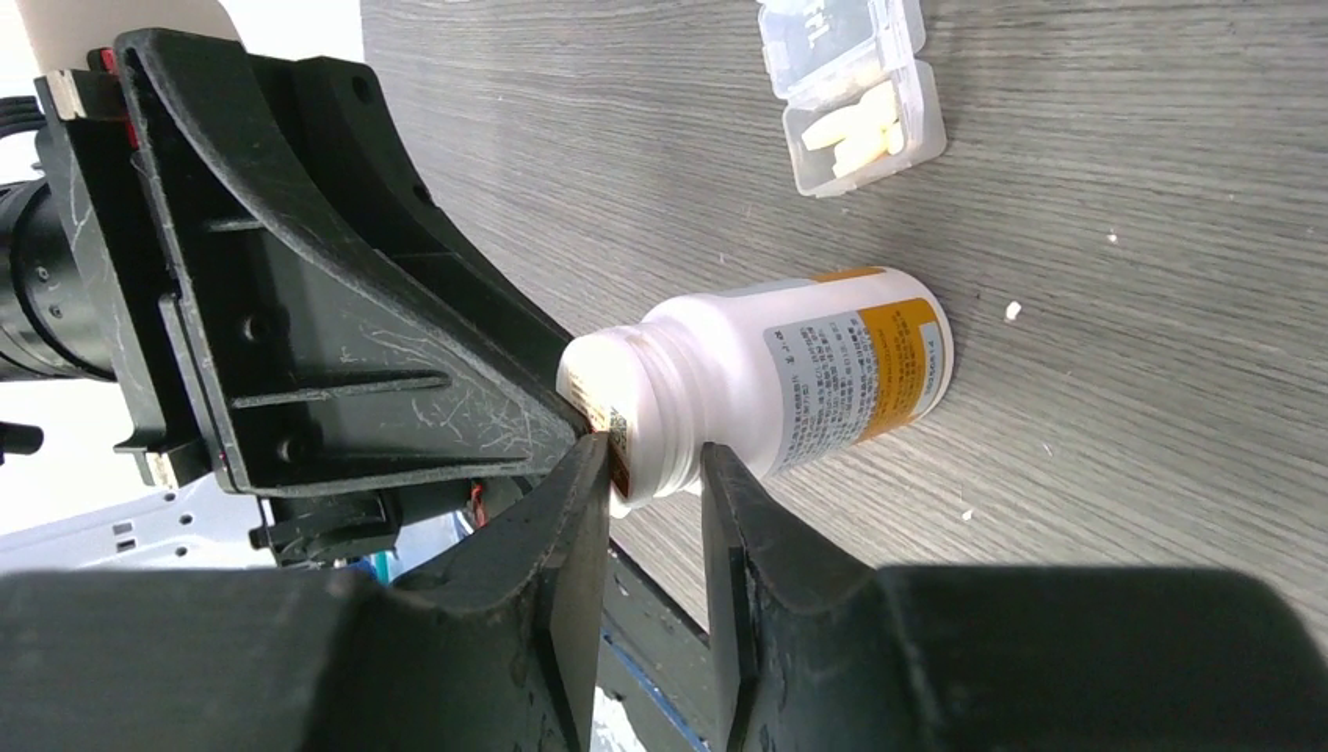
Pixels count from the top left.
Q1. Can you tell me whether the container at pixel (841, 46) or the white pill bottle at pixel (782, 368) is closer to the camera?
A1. The white pill bottle is nearer the lens.

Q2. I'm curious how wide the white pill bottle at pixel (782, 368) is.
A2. Approximately 0.043 m.

